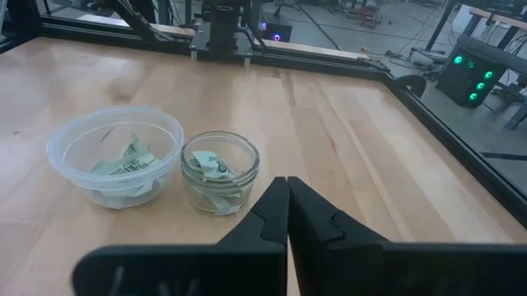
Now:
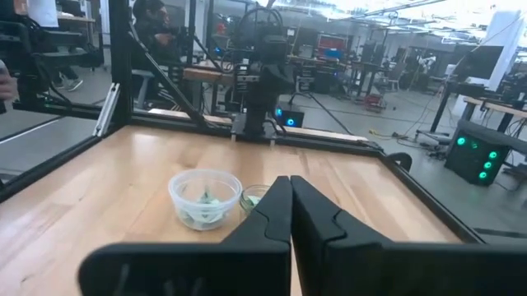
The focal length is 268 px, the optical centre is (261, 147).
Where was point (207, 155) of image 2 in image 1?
[153, 81]
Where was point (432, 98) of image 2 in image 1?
[433, 11]
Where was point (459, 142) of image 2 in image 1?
[456, 61]
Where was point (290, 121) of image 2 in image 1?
[276, 36]
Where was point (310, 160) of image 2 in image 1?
[297, 86]
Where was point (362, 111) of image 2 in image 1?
[356, 26]
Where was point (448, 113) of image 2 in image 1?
[448, 29]
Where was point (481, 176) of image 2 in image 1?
[471, 97]
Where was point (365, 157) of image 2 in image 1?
[366, 80]
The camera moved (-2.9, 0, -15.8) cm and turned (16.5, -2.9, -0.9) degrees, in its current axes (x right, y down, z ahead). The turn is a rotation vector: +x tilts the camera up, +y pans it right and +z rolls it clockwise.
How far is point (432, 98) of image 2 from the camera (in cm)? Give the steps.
In image 1: (433, 11)
Lens distortion: small
Without the rotation = (433, 11) rotated by (-16.5, 2.9, 0.9) degrees = (437, 98)
Parallax in x = 437 - 432 = 5 px, too small to triangulate
Depth by eye ≈ 463.9 cm
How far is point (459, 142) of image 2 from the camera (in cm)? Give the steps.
In image 1: (456, 61)
Lens distortion: small
Without the rotation = (456, 61) rotated by (-16.5, 2.9, 0.9) degrees = (468, 142)
Parallax in x = 468 - 459 = 9 px, too small to triangulate
Depth by eye ≈ 320.3 cm
